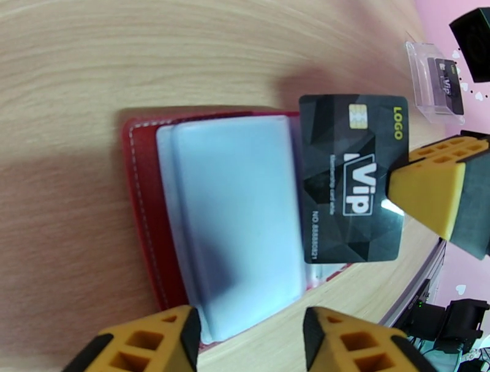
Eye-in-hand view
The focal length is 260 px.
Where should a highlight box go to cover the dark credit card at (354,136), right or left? right
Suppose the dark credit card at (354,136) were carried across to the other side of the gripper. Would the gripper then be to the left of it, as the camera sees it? no
